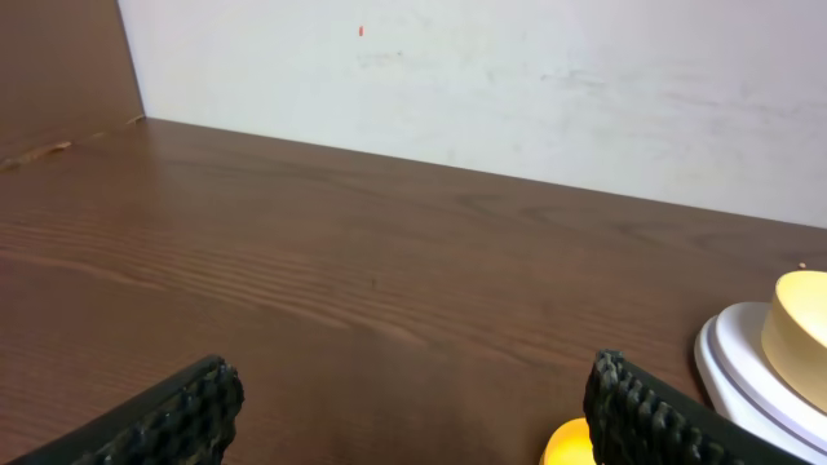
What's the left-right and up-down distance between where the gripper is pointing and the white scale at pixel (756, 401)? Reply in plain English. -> The move is 22.0 centimeters to the right and 14.4 centimeters down.
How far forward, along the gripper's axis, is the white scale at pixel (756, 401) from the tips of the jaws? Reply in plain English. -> 12.3 centimeters from the fingertips.
